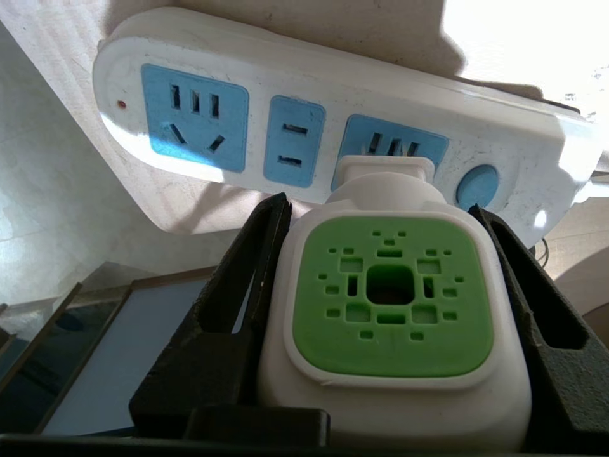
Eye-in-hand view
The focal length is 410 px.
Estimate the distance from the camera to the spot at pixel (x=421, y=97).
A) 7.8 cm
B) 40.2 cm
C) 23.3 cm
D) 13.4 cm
D
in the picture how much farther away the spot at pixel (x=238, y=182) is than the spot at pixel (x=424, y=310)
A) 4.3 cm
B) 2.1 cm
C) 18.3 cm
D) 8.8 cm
D
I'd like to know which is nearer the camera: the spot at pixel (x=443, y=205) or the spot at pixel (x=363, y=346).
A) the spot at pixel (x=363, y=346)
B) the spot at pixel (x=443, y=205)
A
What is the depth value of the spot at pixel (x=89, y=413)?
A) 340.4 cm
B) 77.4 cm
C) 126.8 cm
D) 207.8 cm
C
